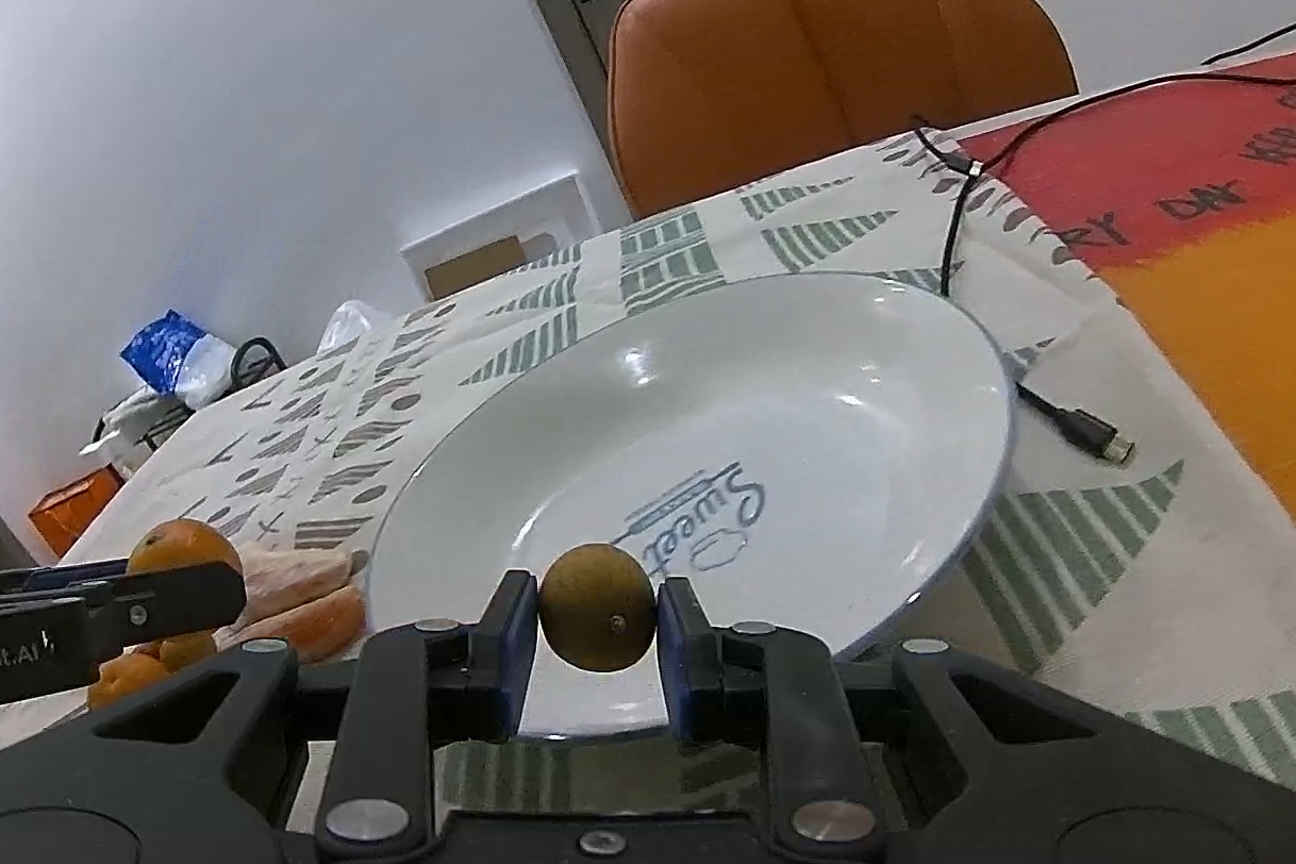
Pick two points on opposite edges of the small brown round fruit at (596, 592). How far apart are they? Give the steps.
Actual size ≈ 2.2 cm
Endpoints: (596, 544), (596, 670)
Size in pixels = 670 − 544 = 126 px
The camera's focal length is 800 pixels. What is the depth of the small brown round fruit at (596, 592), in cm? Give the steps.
Depth = focal length × actual size ÷ size in pixels = 800 × 2.2 ÷ 126 = 14.0 cm
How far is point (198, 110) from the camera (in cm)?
168.1
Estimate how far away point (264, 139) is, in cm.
171.9
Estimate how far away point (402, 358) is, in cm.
52.4
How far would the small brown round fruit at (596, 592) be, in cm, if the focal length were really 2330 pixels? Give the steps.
Depth = focal length × actual size ÷ size in pixels = 2330 × 2.2 ÷ 126 = 40.7 cm
